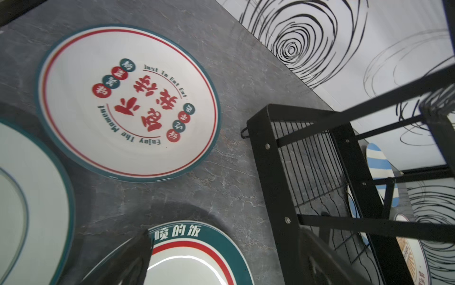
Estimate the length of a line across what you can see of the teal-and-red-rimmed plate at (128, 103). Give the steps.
Real span ~ 19.6 cm
Edges: (104, 175), (152, 31)
Apparent span = sqrt((152 - 104)**2 + (175 - 31)**2) = 152 px
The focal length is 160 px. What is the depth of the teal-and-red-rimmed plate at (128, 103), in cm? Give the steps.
Depth = focal length * real span / apparent span = 160 * 19.6 / 152 = 20.6 cm
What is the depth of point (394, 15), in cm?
34.4
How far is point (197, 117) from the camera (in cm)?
24.5
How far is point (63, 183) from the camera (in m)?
0.144
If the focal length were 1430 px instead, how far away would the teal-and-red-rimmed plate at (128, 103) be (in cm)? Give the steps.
Depth = focal length * real span / apparent span = 1430 * 19.6 / 152 = 184.4 cm
